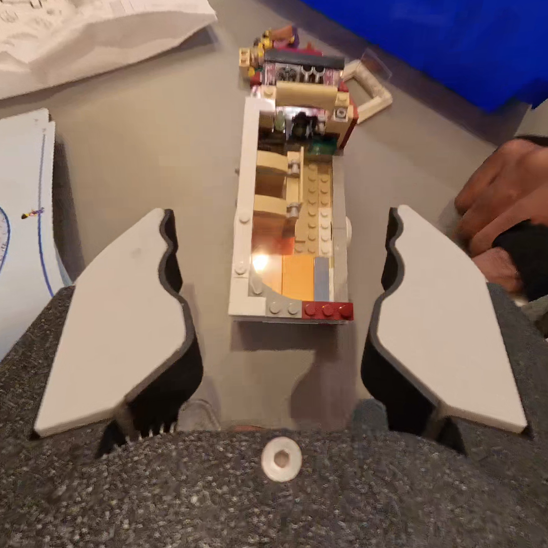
d(the brick model at (291, 212), the point at (40, 40)) (centimetres): 21.3
the point at (74, 377) depth (from camera) (centimetres): 7.0
spatial distance the point at (283, 59) to the point at (212, 210) (centimetres): 10.4
the point at (462, 292) vs the point at (283, 59) nearer: point at (462, 292)
the point at (295, 157) camera depth (centimetres): 16.9
the point at (40, 40) camera distance (centimetres): 21.0
